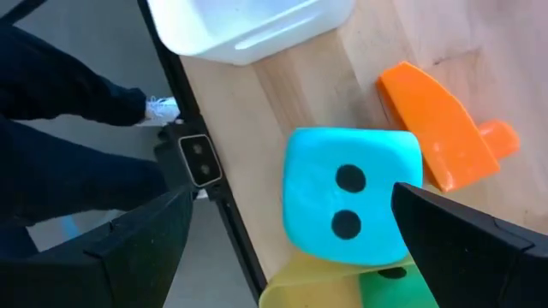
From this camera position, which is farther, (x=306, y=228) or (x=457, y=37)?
(x=457, y=37)

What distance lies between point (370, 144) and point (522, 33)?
0.151m

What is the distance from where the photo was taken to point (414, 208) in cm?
9.3

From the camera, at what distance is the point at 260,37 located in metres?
0.187

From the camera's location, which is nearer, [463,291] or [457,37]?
[463,291]

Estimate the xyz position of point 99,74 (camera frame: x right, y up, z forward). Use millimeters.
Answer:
(-789, 365, 1262)

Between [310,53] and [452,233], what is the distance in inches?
7.56

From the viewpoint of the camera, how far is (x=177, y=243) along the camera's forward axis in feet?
0.300

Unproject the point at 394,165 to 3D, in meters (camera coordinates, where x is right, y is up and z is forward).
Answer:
(0.067, -0.006, 0.155)

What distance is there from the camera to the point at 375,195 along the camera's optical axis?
0.518 feet

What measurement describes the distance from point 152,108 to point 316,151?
3.216ft

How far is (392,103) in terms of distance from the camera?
0.652ft

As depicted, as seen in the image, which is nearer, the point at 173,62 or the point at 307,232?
the point at 307,232

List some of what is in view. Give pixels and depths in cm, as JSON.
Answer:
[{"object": "teal dotted die", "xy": [351, 197], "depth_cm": 16.1}]

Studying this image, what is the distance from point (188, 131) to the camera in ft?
0.776

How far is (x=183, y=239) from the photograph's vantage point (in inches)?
3.78

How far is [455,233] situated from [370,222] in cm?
8.6

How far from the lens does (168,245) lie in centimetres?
8.6
